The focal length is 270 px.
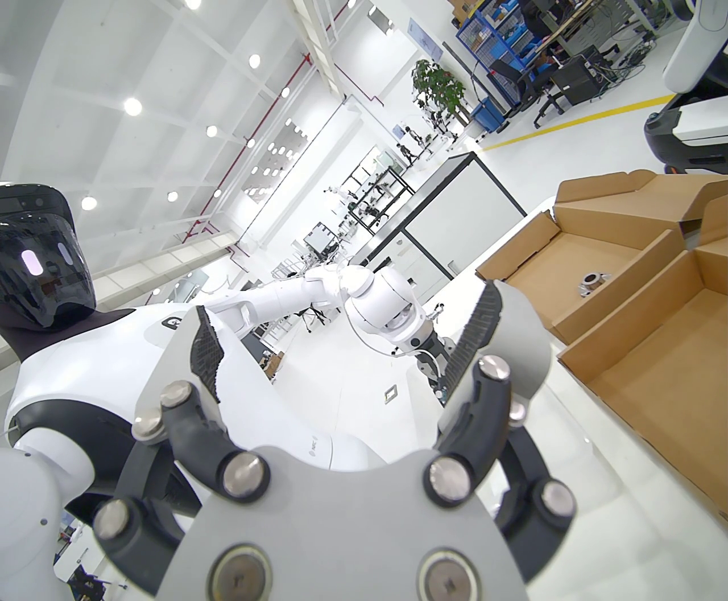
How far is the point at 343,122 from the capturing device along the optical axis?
5.383m

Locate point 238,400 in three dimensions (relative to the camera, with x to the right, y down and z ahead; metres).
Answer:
(-0.166, 0.161, 0.410)

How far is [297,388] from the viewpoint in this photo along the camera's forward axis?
145.33 inches

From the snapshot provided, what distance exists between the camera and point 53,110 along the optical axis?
8.356 feet

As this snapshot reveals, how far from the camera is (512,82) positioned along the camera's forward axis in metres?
3.373

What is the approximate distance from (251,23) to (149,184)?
9.147 feet

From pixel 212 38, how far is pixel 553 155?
4.357 metres

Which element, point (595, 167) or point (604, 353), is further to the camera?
point (595, 167)

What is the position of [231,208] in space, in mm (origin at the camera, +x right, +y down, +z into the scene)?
(-2510, -1796, 5817)

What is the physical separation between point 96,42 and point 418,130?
480.1 centimetres

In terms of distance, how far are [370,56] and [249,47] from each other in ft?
7.705

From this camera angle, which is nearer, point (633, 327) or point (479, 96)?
point (633, 327)

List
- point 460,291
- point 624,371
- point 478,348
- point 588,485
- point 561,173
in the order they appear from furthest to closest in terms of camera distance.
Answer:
point 561,173 → point 460,291 → point 624,371 → point 588,485 → point 478,348

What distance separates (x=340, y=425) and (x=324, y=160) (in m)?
4.989

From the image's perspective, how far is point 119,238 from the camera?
14.424 ft

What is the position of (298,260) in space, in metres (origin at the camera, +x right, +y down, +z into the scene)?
(-1.033, -0.638, 5.537)

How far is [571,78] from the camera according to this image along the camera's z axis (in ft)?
8.715

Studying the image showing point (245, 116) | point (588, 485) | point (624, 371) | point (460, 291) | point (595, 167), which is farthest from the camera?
point (245, 116)

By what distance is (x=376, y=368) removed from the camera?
247.4 cm

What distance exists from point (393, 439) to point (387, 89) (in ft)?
19.457

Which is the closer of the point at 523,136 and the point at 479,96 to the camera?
the point at 523,136

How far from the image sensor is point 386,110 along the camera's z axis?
5.231m

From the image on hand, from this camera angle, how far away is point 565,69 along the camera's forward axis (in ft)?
8.633
